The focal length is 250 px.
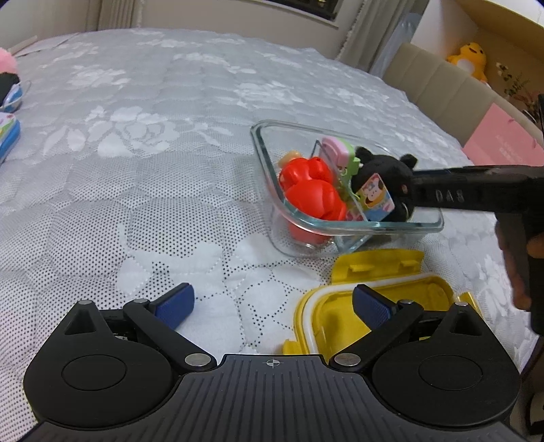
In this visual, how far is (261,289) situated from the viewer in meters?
0.169

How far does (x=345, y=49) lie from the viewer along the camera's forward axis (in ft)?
5.501

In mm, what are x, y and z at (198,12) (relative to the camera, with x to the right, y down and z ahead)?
(-546, -1566, 1335)

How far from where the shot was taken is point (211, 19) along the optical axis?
1.404m

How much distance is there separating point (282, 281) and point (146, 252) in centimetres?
9.8

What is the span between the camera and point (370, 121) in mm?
515

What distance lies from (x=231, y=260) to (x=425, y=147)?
607mm

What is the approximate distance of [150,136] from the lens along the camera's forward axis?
248 millimetres

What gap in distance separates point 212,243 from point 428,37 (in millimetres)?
1831

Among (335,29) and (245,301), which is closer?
(245,301)

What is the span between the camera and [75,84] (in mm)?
299

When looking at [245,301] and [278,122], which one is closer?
[245,301]

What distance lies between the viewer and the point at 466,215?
383mm

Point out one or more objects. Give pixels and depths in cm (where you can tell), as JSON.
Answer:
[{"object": "red toy", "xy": [310, 191], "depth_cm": 19.5}, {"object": "black plush", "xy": [382, 173], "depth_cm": 21.3}, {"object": "pink bag", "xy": [507, 146]}, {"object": "small picture card", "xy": [375, 197], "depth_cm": 20.7}, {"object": "pink-and-green toy", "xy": [338, 150], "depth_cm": 23.7}, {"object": "clear glass container", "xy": [356, 226]}]

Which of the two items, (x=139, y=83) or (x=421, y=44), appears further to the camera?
(x=421, y=44)

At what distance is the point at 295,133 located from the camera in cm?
25.0

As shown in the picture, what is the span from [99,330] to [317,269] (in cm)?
16.2

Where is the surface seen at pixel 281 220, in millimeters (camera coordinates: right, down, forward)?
(8, -3, 218)
